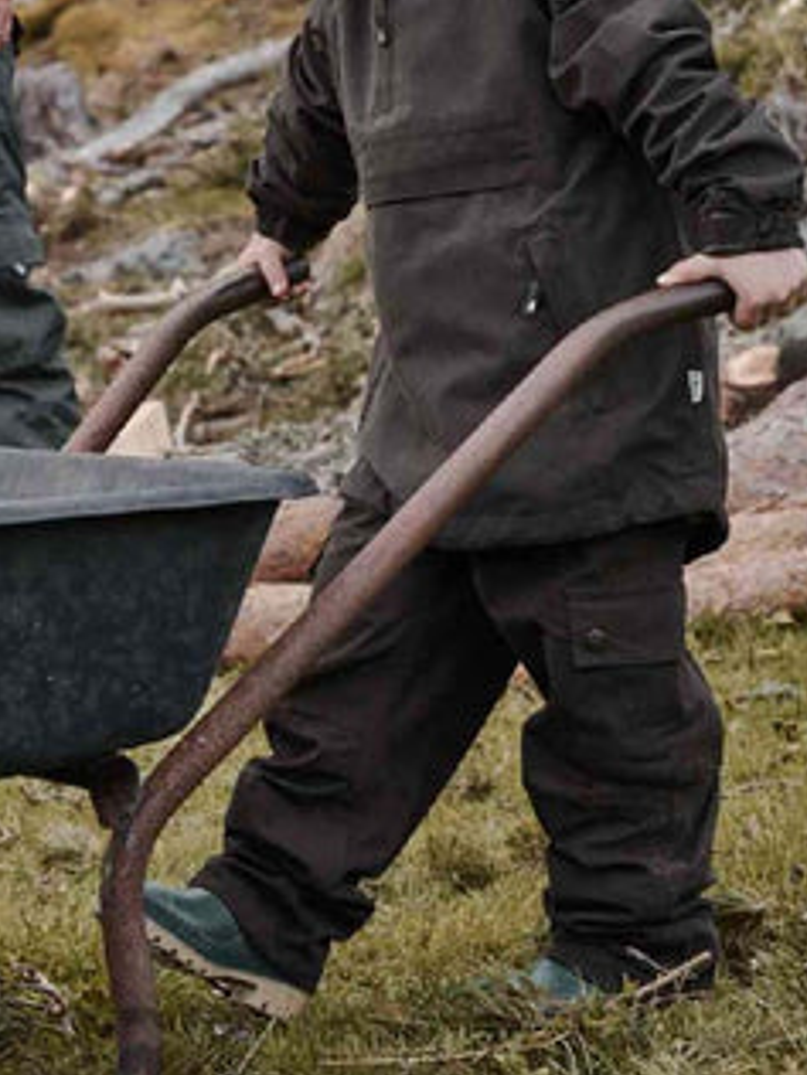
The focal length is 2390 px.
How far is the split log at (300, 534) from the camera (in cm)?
486.3
